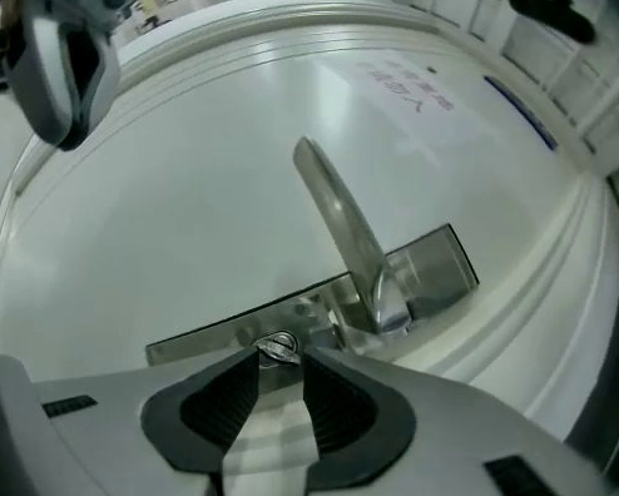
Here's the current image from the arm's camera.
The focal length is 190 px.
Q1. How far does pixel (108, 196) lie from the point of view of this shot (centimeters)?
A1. The depth is 18.8cm.

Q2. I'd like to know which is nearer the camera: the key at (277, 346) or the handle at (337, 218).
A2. It looks like the handle is nearer.

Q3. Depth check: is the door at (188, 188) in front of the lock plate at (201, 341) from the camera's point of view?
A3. No.

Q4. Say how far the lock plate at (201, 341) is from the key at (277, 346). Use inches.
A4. Somewhere around 2.7in.

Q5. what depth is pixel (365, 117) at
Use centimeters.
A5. Maybe 23.7cm.

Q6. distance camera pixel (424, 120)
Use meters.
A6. The depth is 0.243m.

